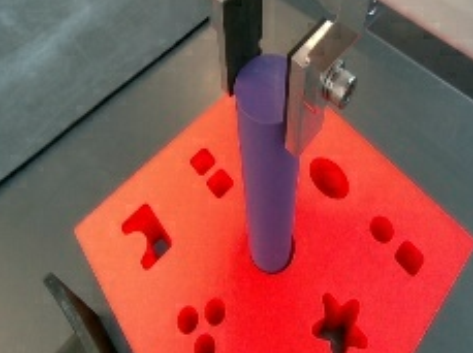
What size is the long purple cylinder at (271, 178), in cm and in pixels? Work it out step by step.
Actual size ≈ 13.1 cm
Opposite edges: (259, 56), (281, 270)
Apparent size = √((281 − 259)² + (270 − 56)²) = 215 px
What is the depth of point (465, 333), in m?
0.262
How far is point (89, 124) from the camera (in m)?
0.384
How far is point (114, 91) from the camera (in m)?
0.408
